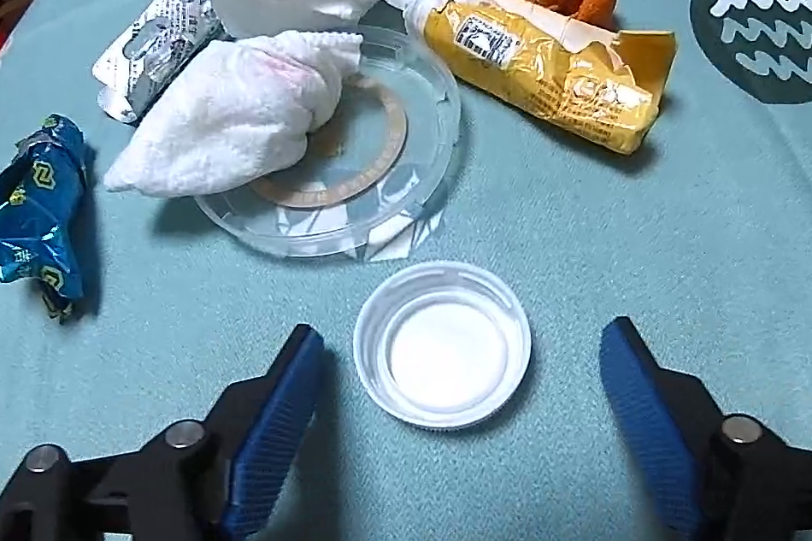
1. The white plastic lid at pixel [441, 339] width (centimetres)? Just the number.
4.2
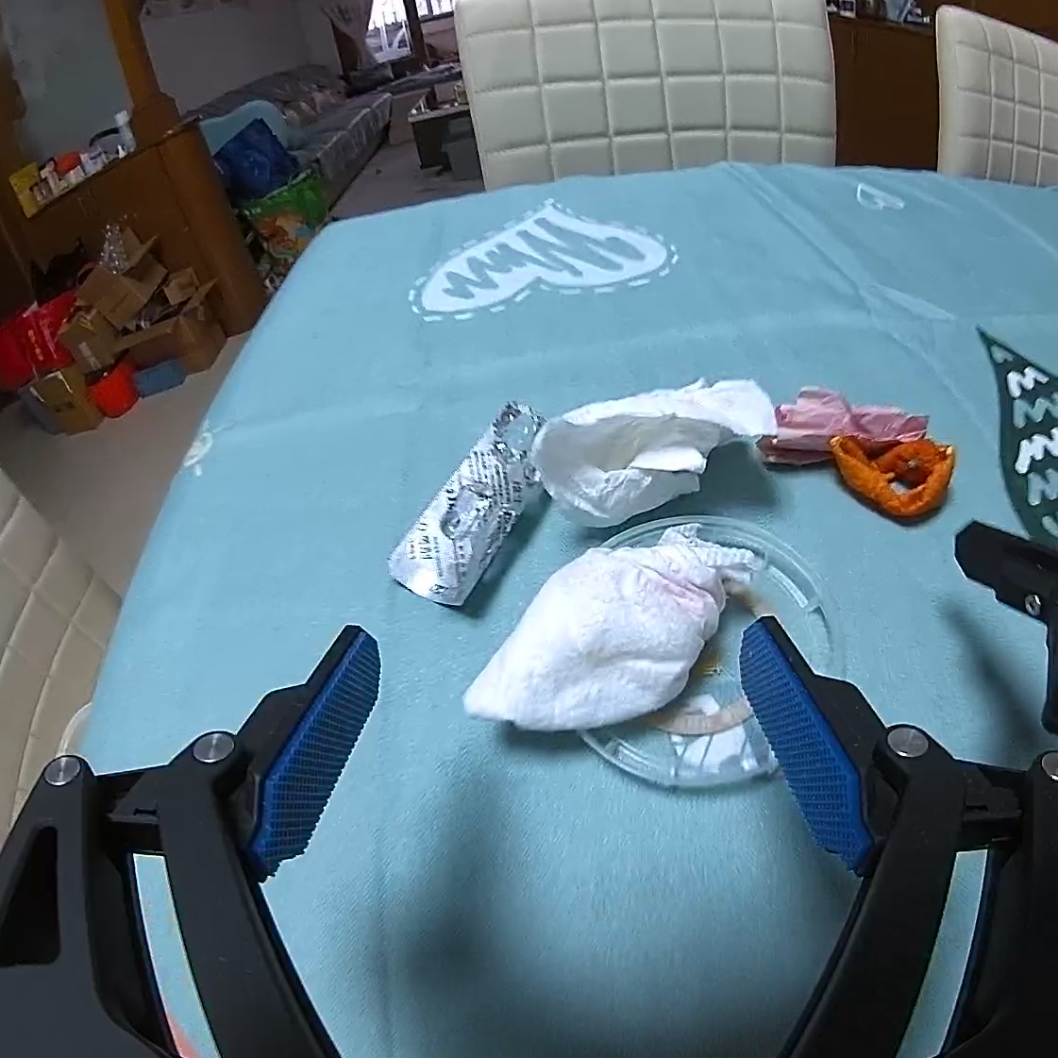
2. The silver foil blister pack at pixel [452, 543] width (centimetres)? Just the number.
2.6
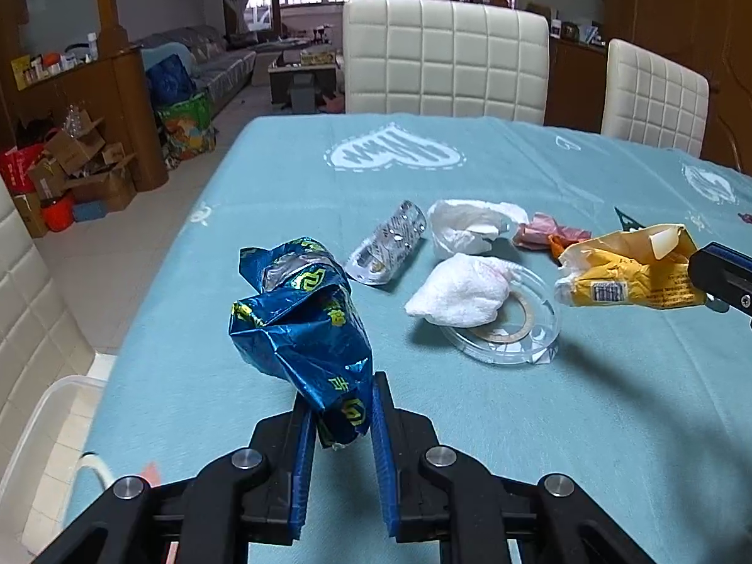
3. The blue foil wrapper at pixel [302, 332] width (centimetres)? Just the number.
3.4
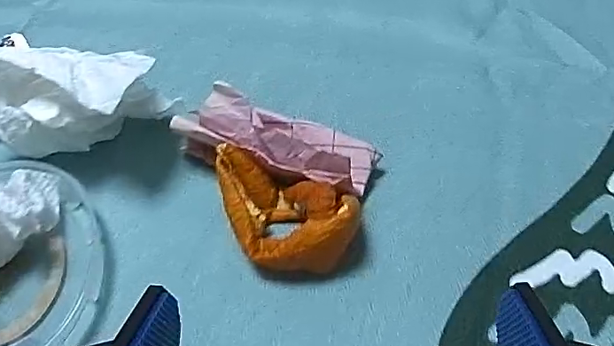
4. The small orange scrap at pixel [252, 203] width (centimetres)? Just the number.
2.7
